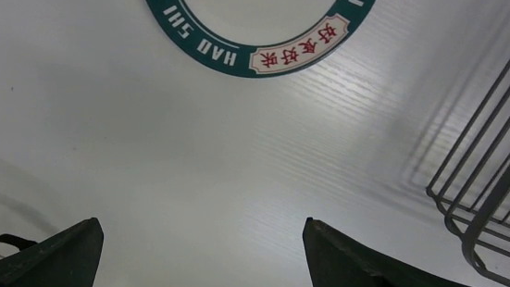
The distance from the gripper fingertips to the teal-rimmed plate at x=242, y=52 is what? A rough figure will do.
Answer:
Estimated at 18 cm.
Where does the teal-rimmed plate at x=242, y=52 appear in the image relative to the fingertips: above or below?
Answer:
The teal-rimmed plate at x=242, y=52 appears above the fingertips in the image.
